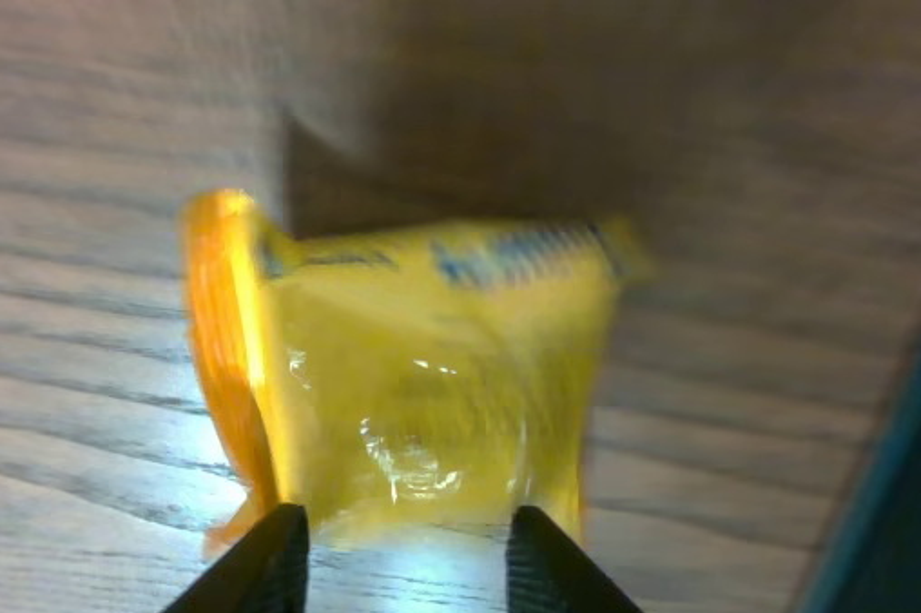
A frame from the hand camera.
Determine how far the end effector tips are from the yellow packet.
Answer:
Approximately 3.4 centimeters
